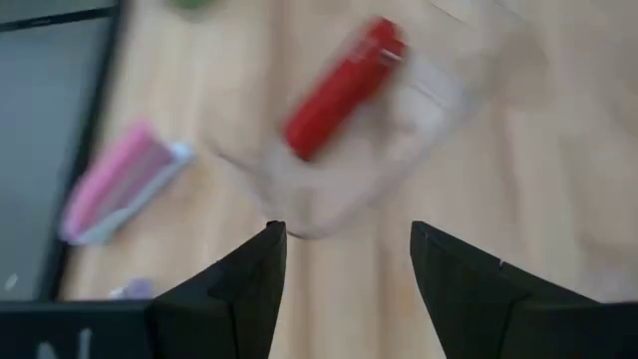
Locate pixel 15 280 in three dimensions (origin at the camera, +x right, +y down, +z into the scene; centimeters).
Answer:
(-38.0, 12.2, 39.7)

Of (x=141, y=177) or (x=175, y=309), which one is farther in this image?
(x=141, y=177)

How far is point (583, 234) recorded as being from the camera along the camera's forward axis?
297 millimetres

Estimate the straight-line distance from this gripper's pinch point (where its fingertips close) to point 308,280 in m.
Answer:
0.24

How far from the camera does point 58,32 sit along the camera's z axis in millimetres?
515

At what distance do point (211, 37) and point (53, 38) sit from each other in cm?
27.9

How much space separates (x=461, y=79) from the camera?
1.197 feet

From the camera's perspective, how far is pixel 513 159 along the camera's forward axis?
329mm

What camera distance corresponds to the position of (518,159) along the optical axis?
328mm

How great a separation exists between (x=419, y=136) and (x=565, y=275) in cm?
19.0

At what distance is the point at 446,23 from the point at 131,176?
1.349ft

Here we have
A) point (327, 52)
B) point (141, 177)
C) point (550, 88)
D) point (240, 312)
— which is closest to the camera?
point (240, 312)

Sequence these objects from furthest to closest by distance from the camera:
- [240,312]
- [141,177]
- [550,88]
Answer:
[141,177]
[550,88]
[240,312]

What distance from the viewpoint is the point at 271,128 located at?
1.307 ft

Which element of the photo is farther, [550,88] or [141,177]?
[141,177]

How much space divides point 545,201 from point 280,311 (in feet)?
0.94

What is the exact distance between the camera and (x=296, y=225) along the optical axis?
14.04 inches

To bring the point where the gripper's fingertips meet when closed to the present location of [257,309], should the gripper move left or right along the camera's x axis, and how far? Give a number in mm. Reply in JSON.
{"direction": "left", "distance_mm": 25}

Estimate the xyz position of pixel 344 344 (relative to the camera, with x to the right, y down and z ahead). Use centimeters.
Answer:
(2.2, 15.8, 31.3)

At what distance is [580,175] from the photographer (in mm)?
311

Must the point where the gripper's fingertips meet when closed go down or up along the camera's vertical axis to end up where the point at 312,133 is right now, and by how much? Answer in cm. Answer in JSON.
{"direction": "up", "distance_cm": 7.0}

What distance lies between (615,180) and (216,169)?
42.0 cm

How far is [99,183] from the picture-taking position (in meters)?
0.35

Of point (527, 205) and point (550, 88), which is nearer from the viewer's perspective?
point (527, 205)

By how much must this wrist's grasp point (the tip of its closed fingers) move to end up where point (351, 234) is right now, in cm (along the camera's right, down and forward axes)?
(2.1, 3.6, 23.2)

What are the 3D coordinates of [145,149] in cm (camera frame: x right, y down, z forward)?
(-19.1, -3.6, 34.7)

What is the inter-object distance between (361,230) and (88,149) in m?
0.39
